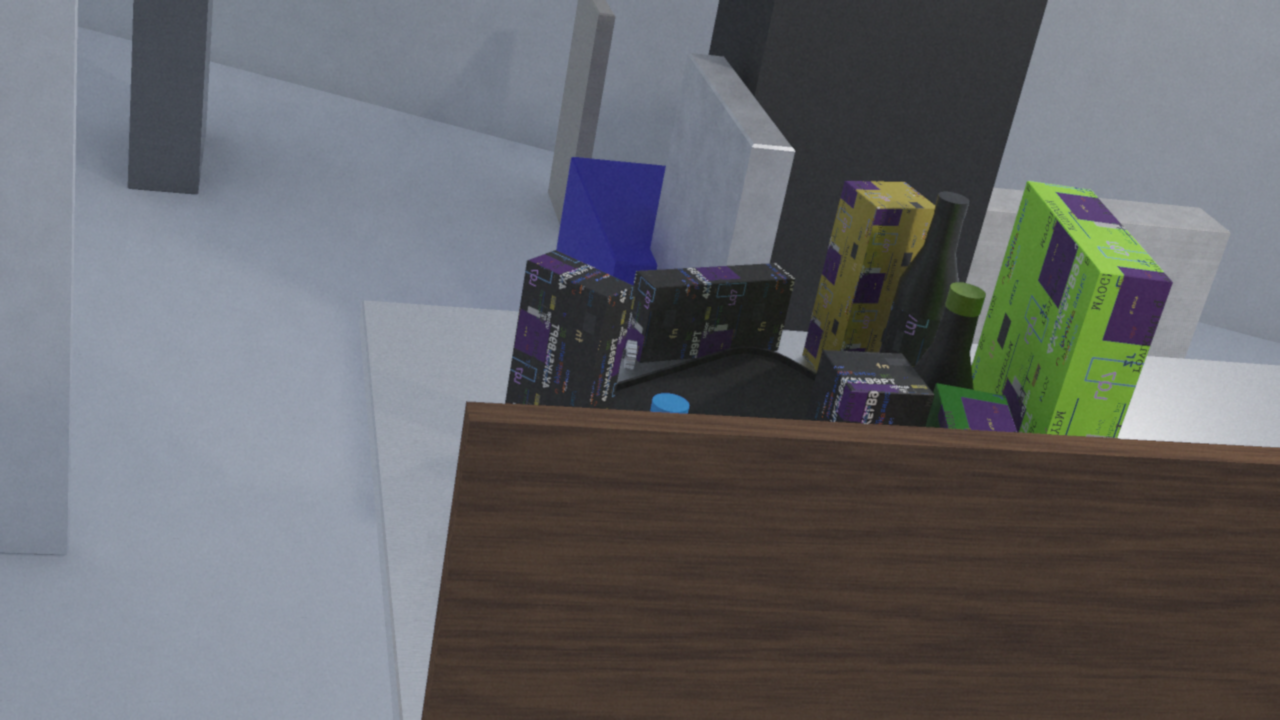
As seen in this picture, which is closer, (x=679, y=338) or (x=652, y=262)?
(x=679, y=338)

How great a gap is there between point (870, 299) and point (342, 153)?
2950 millimetres

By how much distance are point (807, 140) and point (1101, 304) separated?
5.517 feet

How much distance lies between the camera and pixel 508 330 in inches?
64.41

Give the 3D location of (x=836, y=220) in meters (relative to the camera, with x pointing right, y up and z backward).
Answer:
(0.200, 0.142, -1.630)

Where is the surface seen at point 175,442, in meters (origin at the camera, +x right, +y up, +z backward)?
(-0.845, -0.150, -2.920)

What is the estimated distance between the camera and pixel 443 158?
14.524ft

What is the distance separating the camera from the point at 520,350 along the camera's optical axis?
139.7 cm

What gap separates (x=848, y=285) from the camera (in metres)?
1.612

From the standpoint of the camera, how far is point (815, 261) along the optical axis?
301.9cm

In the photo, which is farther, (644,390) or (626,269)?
(626,269)

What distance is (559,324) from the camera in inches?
53.65

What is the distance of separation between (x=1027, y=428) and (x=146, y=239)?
2741mm

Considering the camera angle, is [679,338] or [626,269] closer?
[679,338]

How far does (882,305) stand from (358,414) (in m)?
1.704

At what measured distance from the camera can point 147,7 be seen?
144.96 inches

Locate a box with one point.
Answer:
[865, 265]

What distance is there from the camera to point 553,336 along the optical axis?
137.1cm
